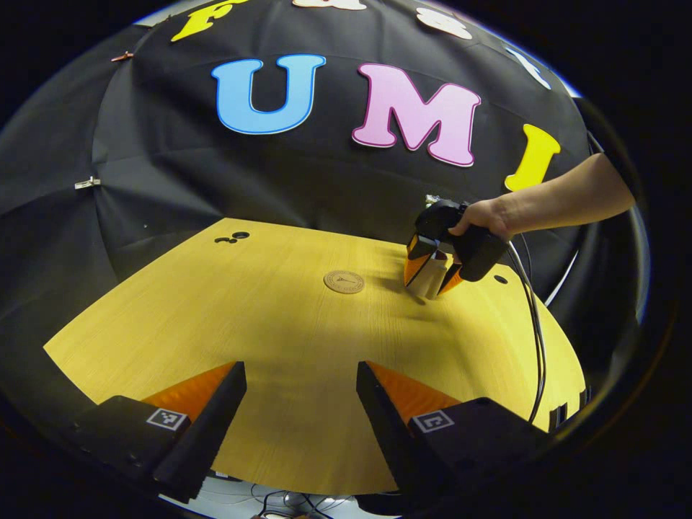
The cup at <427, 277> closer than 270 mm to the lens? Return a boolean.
False

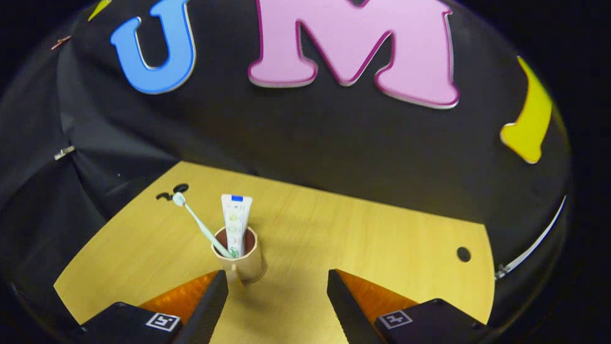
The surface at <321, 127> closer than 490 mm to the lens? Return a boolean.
True

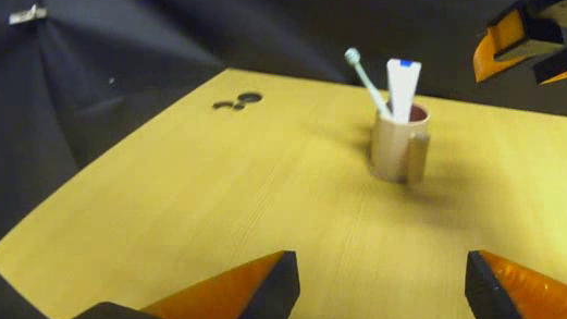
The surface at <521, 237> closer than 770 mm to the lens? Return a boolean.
True

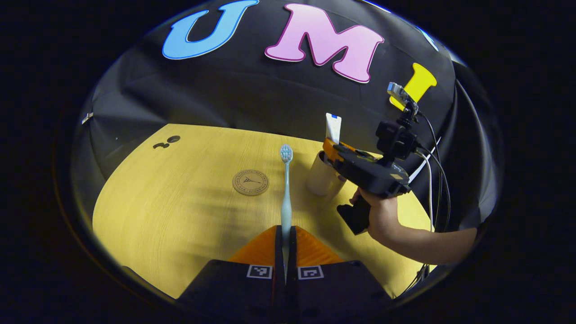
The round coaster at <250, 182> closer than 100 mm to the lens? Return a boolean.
False

